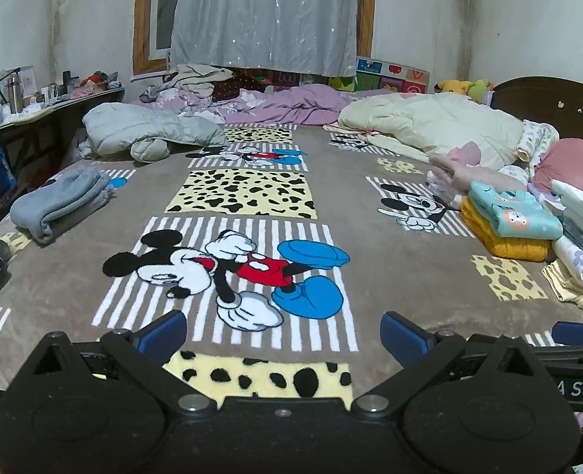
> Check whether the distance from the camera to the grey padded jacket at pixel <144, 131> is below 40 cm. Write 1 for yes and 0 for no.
0
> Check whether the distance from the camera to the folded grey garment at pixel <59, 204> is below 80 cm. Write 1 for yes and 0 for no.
1
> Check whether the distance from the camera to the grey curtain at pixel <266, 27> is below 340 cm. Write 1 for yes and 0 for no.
1
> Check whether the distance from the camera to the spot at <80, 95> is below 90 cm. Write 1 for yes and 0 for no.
0
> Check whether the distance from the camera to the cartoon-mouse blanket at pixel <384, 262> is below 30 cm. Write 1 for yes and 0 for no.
0
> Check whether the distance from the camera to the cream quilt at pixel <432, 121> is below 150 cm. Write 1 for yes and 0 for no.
1
